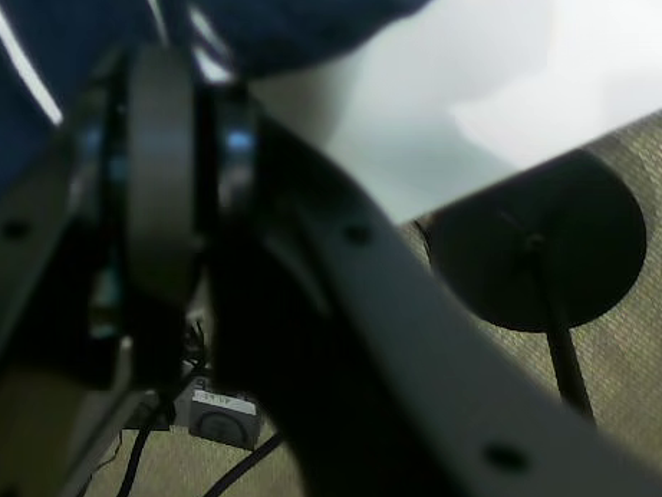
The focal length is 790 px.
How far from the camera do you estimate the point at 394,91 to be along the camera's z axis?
16.4 centimetres

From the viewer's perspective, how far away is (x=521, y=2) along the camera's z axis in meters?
0.153

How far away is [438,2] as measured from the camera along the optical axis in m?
0.151

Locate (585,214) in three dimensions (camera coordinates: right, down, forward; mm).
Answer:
(269, -41, 928)

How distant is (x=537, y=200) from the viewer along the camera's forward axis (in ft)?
3.051

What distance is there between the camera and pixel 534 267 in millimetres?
957

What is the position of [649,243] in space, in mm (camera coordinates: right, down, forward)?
(342, -10, 955)

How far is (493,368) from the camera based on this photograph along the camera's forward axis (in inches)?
2.79

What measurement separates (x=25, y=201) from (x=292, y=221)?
3.0 centimetres

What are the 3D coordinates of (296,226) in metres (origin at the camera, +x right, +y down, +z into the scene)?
(-0.004, -0.003, 0.086)

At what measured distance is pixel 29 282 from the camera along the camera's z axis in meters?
0.073

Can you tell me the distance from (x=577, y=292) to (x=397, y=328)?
0.927 meters

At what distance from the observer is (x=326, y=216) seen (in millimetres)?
87

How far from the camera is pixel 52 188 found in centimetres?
8.5
